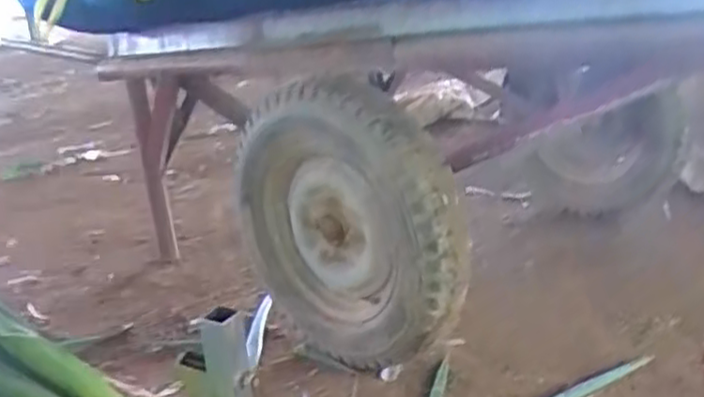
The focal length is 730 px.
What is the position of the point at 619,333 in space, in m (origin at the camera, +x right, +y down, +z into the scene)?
(0.489, 0.248, 1.343)

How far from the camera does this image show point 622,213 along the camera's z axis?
185.1 cm

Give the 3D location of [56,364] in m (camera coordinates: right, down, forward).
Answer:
(-0.280, 0.157, 0.695)

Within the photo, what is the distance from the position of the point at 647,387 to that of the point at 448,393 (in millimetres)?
322

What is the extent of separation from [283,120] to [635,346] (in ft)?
2.41

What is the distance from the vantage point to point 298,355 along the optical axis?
1.40m

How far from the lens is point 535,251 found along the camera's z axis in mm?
1666

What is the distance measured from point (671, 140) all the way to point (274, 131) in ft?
3.08

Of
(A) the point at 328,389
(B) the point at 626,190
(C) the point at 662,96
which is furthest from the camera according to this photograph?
(B) the point at 626,190

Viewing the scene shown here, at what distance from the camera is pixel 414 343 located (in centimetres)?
117.1

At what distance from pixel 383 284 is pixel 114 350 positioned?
0.58 metres

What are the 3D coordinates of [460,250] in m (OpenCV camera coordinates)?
(0.162, 0.077, 1.092)

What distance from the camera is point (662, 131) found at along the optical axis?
1638 millimetres

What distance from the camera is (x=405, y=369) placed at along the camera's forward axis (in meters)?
1.28

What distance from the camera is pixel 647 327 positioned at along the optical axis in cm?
134.9

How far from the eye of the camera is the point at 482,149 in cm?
116.7

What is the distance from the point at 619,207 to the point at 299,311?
2.960 ft

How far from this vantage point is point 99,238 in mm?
2500

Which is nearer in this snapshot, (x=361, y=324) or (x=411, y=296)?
(x=411, y=296)

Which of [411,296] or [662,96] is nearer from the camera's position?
[411,296]

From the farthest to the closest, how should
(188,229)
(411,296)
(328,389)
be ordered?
(188,229) > (328,389) > (411,296)

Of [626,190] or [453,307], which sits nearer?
[453,307]

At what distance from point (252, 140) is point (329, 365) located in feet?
1.43
